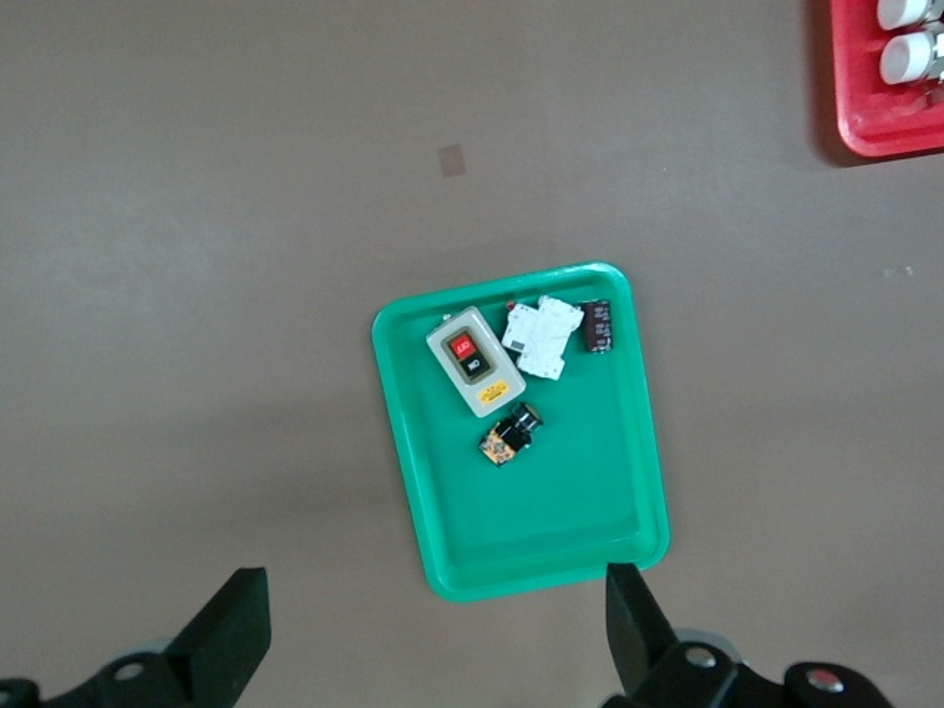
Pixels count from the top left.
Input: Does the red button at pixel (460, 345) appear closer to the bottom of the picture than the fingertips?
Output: No
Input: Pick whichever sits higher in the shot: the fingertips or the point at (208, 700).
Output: The fingertips
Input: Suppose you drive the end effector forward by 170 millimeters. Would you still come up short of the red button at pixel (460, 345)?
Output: Yes
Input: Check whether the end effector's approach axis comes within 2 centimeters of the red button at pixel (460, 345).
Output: No
